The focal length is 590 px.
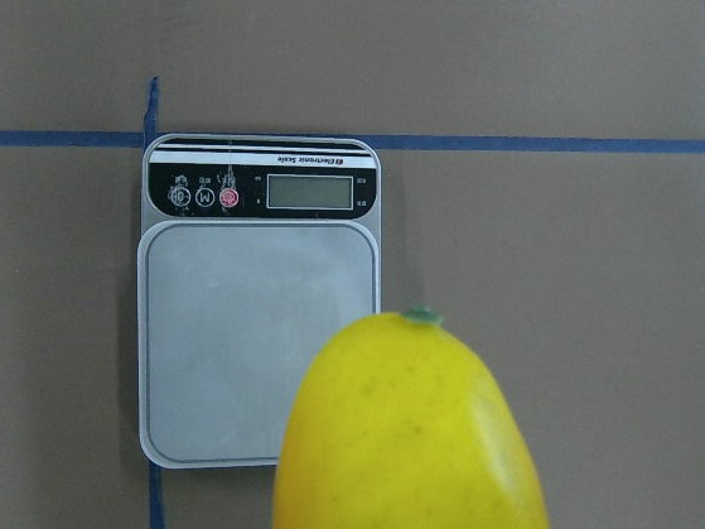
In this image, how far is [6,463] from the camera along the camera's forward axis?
0.369 metres

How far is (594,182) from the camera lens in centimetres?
41.1

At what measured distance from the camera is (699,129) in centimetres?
42.0

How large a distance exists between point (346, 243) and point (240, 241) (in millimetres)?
63

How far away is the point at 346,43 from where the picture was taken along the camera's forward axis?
392 mm

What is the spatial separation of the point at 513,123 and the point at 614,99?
0.077 m

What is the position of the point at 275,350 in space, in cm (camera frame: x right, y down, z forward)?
(-4.6, 5.2, 35.3)

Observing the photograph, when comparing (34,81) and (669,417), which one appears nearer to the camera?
(34,81)

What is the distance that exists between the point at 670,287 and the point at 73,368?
0.410 m

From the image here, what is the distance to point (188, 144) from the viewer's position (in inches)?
14.15

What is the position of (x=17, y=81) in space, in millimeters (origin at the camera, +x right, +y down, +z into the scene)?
(-210, -115, 370)

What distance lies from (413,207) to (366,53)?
107 mm

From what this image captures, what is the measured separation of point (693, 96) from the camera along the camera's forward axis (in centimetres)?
42.0

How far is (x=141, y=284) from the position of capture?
343mm

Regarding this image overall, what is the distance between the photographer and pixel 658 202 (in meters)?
0.416

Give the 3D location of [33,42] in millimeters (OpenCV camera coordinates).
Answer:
(-200, -140, 372)

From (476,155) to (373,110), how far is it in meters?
0.076

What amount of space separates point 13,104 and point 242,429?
248 millimetres

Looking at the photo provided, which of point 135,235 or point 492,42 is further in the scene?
point 492,42

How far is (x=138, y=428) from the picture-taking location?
378 mm

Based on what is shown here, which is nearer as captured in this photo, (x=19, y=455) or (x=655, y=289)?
(x=19, y=455)
